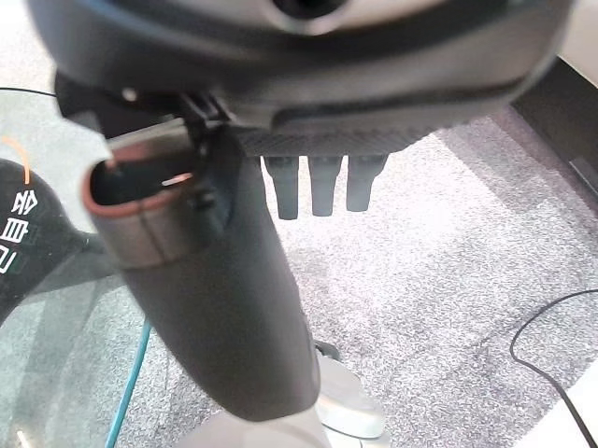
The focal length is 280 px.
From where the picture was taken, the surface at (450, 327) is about 56.7 cm away.
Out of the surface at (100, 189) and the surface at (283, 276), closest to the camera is the surface at (100, 189).
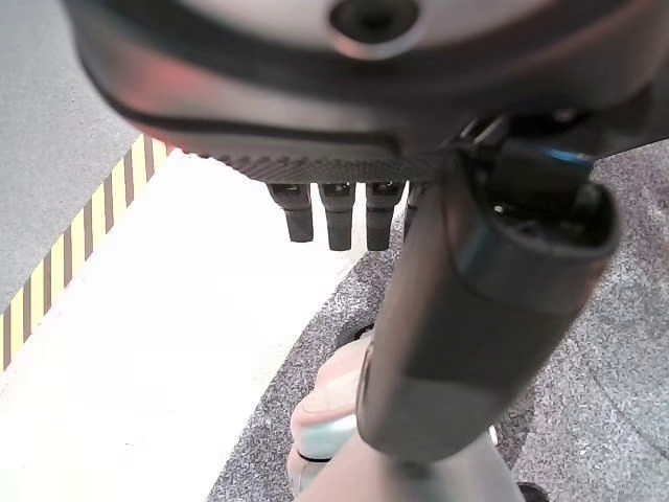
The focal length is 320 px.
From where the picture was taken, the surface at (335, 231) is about 19.3 cm away.
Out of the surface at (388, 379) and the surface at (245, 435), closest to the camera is the surface at (388, 379).
